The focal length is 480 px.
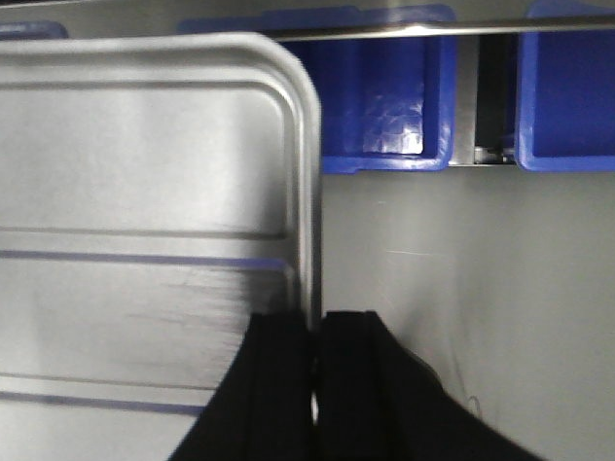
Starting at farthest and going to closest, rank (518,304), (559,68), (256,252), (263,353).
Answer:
1. (518,304)
2. (559,68)
3. (256,252)
4. (263,353)

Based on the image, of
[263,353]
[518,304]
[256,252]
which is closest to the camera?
[263,353]

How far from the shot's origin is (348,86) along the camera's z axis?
2.563 ft

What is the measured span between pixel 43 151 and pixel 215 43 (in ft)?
0.18

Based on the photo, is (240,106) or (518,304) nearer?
(240,106)

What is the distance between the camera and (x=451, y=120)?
0.68 meters

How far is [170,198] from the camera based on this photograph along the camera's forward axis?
0.12 metres

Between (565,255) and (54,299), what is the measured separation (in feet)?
3.08

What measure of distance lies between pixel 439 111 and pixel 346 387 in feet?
2.13

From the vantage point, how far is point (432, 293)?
3.056ft

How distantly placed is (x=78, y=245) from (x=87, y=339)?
1.05 inches

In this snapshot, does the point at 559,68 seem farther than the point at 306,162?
Yes

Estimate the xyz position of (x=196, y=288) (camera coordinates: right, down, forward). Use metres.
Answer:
(-0.029, 0.015, 0.127)

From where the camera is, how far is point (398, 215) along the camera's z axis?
0.84 m

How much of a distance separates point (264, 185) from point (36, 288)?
0.232 feet

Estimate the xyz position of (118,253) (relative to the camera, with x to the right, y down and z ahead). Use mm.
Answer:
(-50, 6, 128)

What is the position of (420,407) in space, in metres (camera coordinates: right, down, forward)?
(0.018, 0.028, 0.078)

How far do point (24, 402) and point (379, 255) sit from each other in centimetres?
81.0

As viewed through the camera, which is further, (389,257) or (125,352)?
(389,257)

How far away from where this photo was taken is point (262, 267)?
0.404ft

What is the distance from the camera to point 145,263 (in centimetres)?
12.8

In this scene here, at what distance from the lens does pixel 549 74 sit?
0.75 metres

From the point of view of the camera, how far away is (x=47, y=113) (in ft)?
0.41
